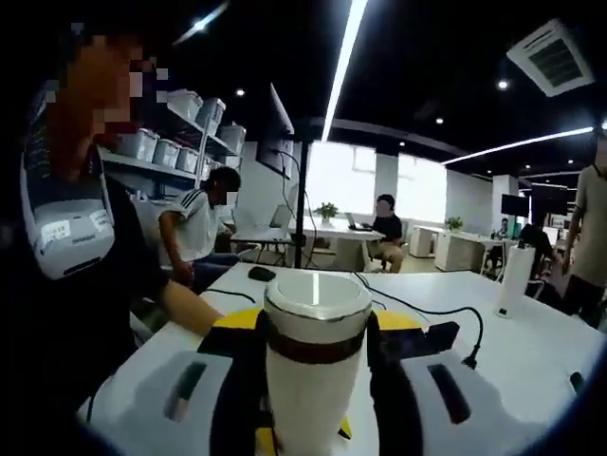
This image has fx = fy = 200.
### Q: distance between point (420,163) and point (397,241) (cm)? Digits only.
323

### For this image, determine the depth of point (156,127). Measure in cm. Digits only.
157

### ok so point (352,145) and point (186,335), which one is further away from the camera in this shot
point (352,145)

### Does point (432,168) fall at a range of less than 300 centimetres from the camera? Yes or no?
no

